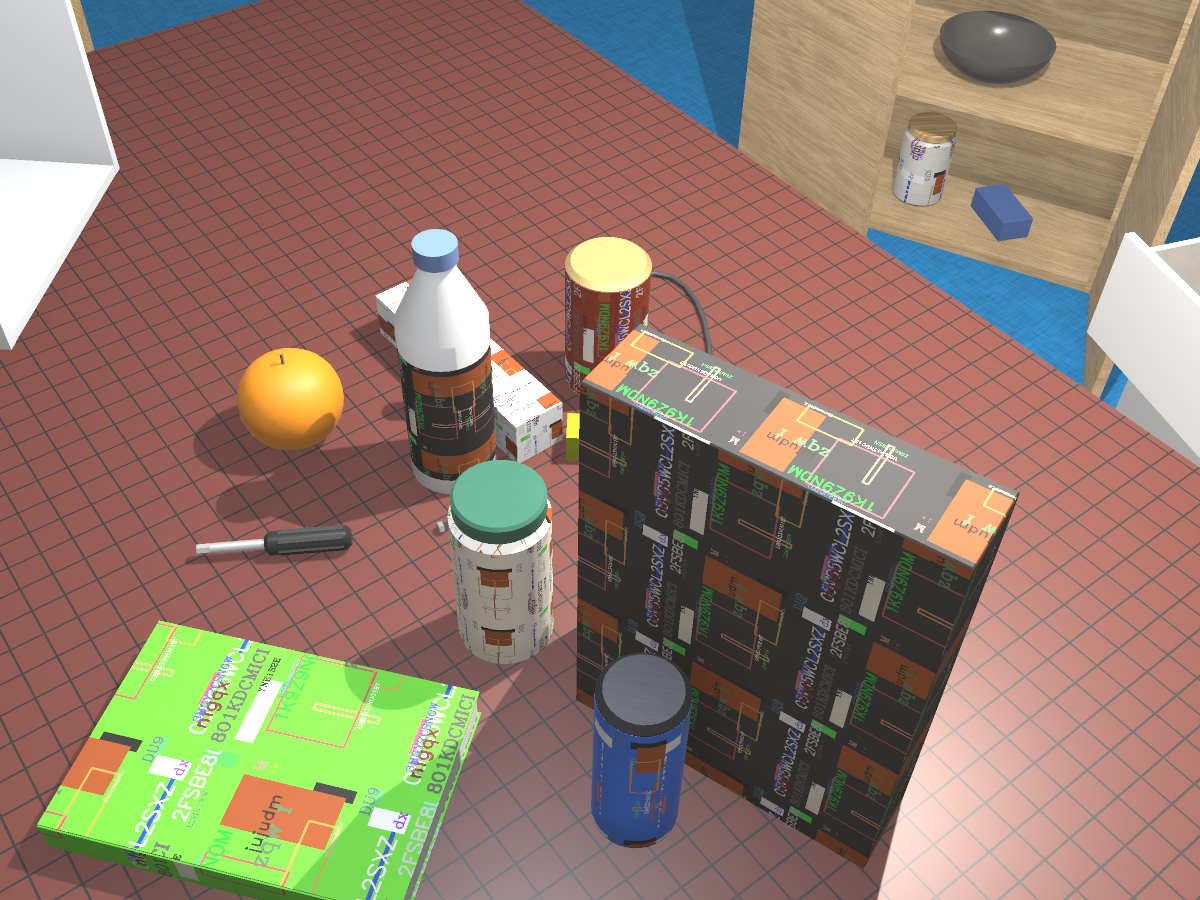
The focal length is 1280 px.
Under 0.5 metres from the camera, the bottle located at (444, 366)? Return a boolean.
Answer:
false
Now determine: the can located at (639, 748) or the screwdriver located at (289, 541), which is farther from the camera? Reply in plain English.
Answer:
The screwdriver, I'd say.
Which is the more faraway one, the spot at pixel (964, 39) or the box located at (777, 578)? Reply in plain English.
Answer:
The spot at pixel (964, 39) is further.
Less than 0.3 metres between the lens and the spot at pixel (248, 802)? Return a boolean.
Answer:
false
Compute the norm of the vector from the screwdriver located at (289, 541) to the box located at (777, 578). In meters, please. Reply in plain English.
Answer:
Roughly 0.408 metres.
